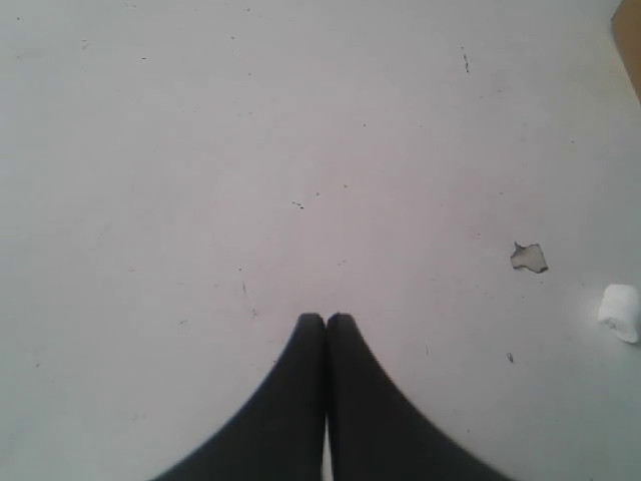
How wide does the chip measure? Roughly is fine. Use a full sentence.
The chip has a width of 2 centimetres.
